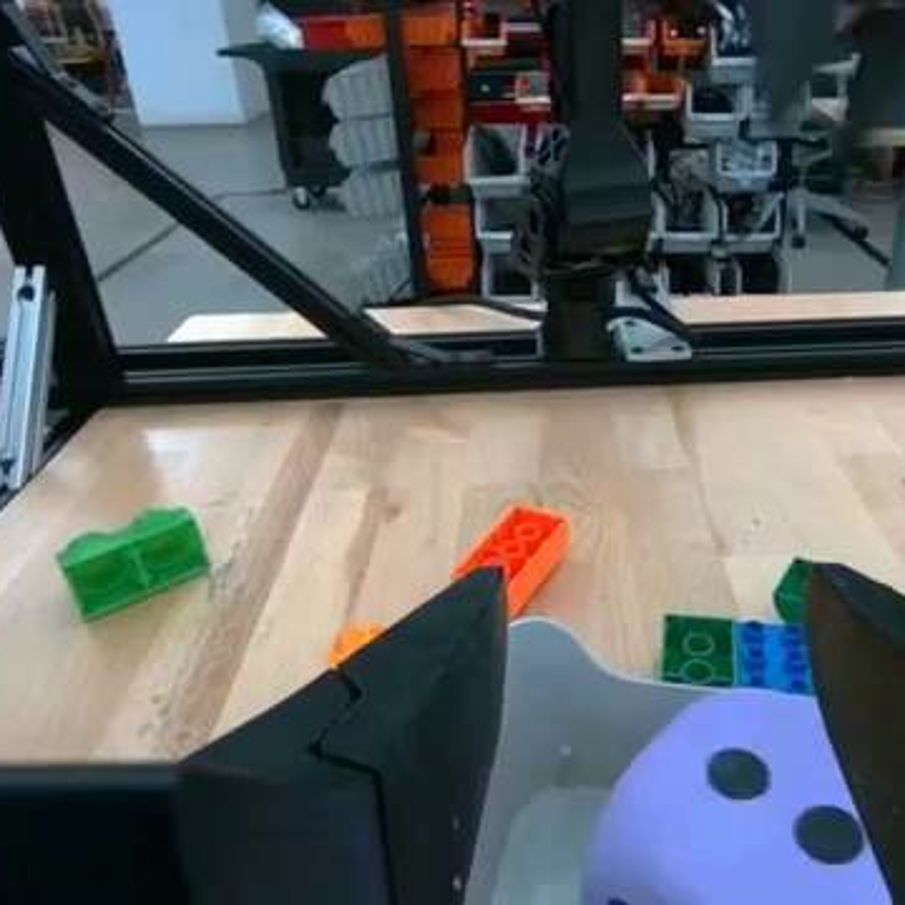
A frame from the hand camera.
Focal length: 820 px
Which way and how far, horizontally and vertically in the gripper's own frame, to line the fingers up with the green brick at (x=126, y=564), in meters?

0.233m to the left and 0.135m down

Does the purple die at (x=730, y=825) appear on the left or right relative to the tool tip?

Right

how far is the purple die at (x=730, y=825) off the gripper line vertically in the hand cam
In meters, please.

0.103m down

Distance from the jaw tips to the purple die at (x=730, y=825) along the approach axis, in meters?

0.063m

